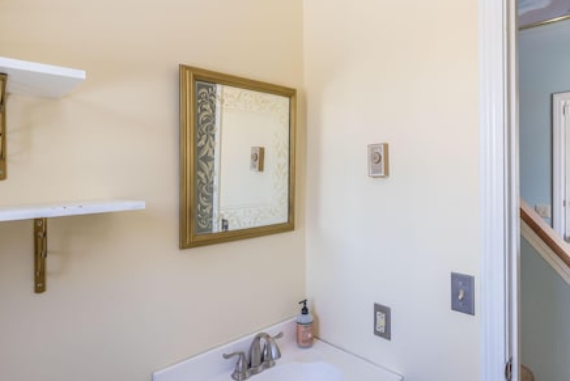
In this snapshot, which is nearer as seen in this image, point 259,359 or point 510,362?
point 510,362

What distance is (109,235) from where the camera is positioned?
3.76ft

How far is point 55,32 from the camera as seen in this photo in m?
1.05

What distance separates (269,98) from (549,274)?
1627 millimetres

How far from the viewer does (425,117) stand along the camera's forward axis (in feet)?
3.72

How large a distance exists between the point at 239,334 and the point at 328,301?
383mm

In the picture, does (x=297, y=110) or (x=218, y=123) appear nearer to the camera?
(x=218, y=123)

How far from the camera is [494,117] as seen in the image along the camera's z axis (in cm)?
94

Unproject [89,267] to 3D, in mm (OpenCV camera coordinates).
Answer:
(-547, 219, 1113)

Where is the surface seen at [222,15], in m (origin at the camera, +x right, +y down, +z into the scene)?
(-0.22, -0.65, 1.35)

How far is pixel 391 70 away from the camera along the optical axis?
123cm

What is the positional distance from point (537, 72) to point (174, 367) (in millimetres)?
3583

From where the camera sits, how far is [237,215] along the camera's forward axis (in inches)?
54.6

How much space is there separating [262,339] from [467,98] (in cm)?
113

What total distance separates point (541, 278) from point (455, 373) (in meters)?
1.00

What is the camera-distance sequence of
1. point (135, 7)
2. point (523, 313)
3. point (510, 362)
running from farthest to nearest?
point (523, 313)
point (135, 7)
point (510, 362)

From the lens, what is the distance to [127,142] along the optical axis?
1164mm

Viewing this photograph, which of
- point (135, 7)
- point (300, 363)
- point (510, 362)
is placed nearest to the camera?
point (510, 362)

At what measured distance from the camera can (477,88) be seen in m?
0.99

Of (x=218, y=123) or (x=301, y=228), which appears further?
(x=301, y=228)

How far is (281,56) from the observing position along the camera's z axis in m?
1.52

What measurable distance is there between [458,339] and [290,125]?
101 cm

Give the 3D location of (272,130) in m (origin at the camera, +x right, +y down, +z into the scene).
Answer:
(-0.04, -0.25, 1.46)
